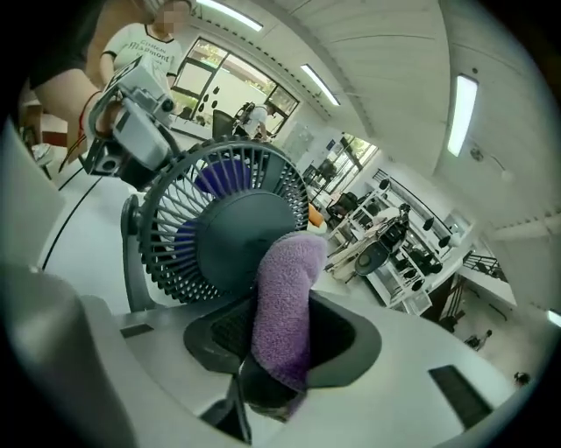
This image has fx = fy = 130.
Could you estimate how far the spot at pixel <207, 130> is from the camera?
2.97 m.
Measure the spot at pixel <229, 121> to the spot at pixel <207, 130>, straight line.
2.63 m.
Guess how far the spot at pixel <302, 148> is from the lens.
4.27 m.
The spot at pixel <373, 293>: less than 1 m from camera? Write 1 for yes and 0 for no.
0
